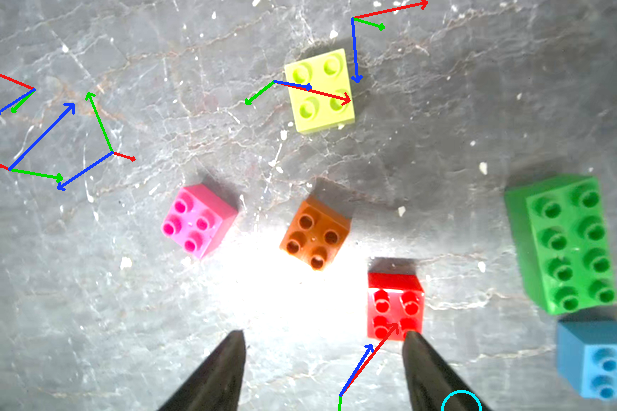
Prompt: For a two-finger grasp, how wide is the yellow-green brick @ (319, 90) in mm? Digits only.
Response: 32

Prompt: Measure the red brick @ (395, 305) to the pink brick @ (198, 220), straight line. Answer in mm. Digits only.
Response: 127

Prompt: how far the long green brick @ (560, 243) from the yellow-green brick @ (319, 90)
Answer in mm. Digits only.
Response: 143

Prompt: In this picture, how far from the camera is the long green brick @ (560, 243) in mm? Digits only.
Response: 121

